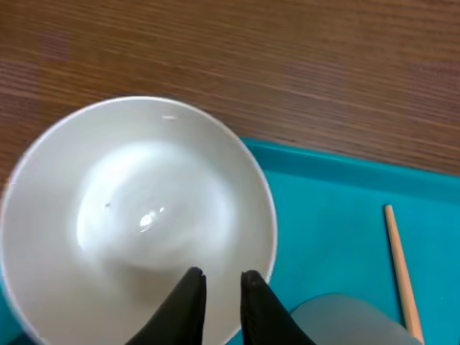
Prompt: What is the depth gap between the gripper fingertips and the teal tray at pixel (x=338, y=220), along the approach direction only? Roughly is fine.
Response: 83 mm

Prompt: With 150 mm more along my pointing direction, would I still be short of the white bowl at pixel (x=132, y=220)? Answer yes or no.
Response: No

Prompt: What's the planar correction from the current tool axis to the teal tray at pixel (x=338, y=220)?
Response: Right: 69 mm and down: 34 mm

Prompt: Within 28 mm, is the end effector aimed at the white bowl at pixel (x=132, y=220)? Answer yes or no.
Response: No

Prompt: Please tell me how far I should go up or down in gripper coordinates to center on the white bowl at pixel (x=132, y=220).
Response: Down: 28 mm

